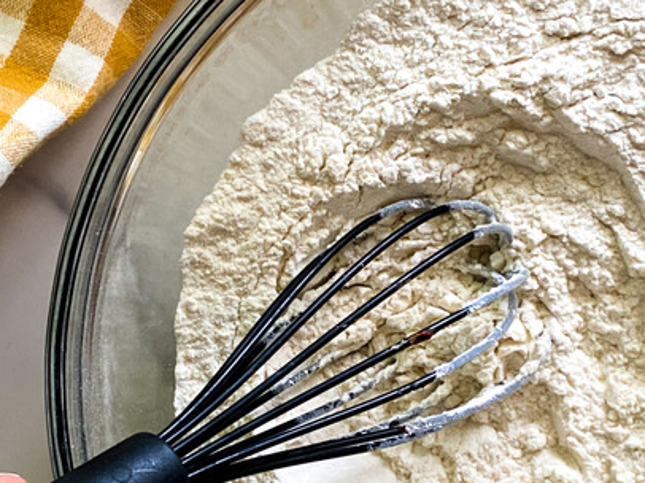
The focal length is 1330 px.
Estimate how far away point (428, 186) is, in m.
0.38
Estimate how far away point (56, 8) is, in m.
0.42
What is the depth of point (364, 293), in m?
0.39
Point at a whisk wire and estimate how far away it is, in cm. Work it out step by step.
Location: (277, 328)
Opposite edges: (185, 464), (512, 235)
Size in the image = √((512 − 185)² + (464 − 235)²) = 399 px
Real size ≈ 10.8 cm
Depth = focal length × real size / size in the image = 1330 × 10.8 / 399 = 36.0 cm
